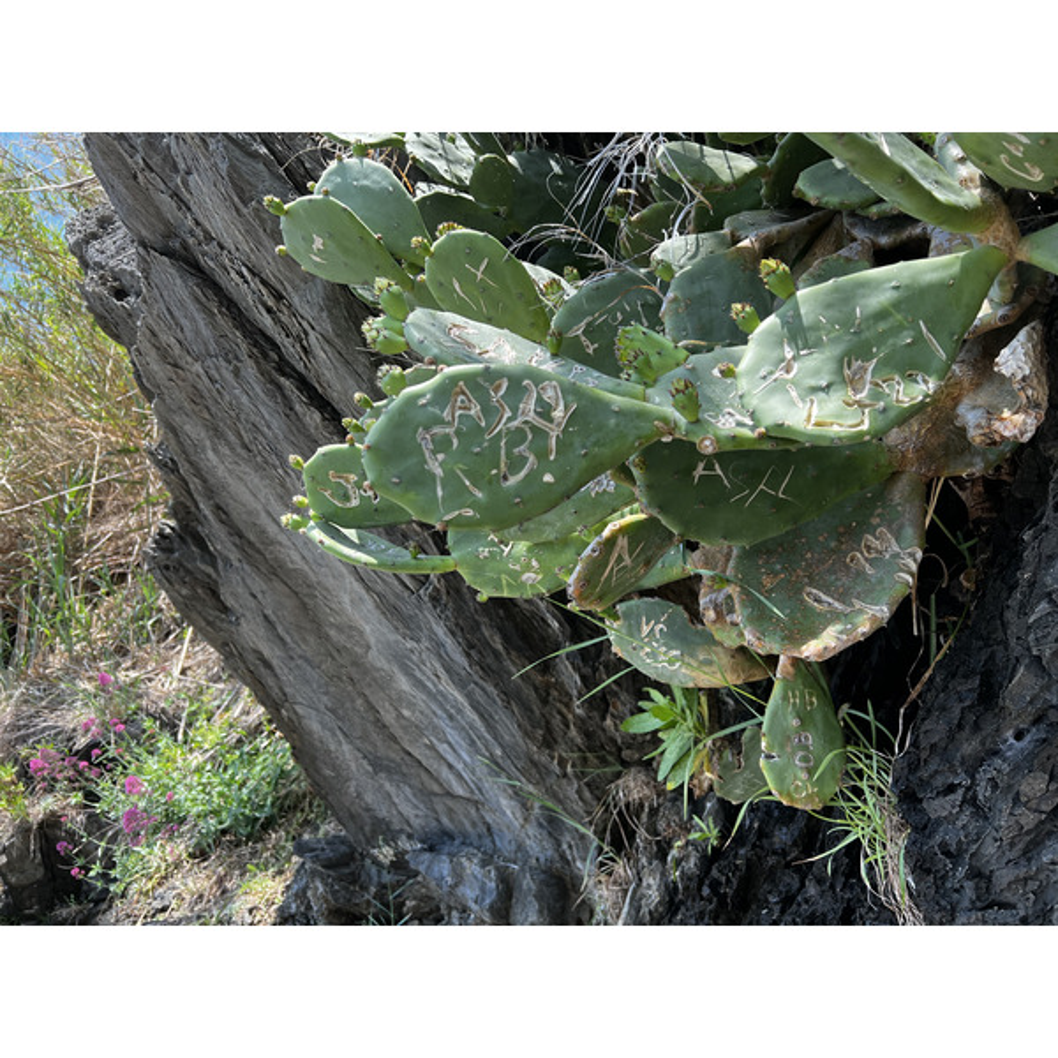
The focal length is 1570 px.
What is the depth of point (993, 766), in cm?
183.2
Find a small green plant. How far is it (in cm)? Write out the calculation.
Position in the image: (161, 789)
Edges: (41, 796), (295, 767)
Size in pixels = √((295 - 41)² + (796 - 767)²) = 256 px
Physical size ≈ 51.2 cm
Depth = focal length × physical size / size in pixels = 1570 × 51.2 / 256 = 314.0 cm
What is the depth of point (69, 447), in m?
3.42
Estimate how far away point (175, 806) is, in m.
3.10
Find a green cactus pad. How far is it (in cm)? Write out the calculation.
Position in the image: (501, 443)
Edges: (364, 461), (670, 422)
Size in pixels = √((670 - 364)² + (461 - 422)²) = 308 px
Physical size ≈ 31.0 cm
Depth = focal length × physical size / size in pixels = 1570 × 31.0 / 308 = 158.0 cm
